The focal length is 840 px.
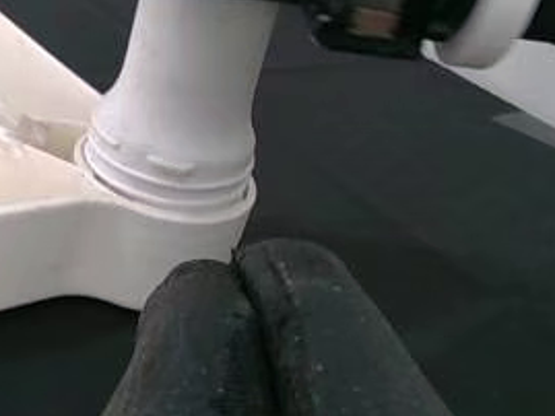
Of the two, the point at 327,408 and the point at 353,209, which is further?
the point at 353,209

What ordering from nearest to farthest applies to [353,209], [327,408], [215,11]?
[327,408]
[215,11]
[353,209]

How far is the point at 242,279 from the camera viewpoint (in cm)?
8.8

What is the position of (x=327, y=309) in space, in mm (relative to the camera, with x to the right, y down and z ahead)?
(4, 9, 76)

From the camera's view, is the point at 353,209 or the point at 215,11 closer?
the point at 215,11

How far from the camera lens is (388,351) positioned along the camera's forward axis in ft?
0.241

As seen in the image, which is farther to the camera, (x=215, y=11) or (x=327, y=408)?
(x=215, y=11)

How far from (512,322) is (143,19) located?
0.177 metres

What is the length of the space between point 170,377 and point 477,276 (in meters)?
0.273

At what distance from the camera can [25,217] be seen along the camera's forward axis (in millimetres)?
192

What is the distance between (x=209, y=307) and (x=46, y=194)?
138mm

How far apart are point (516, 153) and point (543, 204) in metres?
0.050

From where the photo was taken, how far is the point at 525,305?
32.1cm

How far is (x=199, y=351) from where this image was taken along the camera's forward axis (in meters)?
0.071

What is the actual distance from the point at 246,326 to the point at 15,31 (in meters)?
0.249

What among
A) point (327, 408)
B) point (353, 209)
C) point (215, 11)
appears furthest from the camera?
point (353, 209)

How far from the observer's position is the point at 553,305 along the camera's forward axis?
1.075 ft

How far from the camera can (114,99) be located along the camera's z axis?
21.7cm

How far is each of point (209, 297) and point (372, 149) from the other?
0.326 metres

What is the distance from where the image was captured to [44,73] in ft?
0.932

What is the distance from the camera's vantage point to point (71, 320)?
22.4cm

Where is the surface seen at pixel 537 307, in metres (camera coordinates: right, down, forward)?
(0.096, 0.038, 0.322)

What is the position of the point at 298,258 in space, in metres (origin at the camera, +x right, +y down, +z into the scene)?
(0.002, 0.005, 0.089)
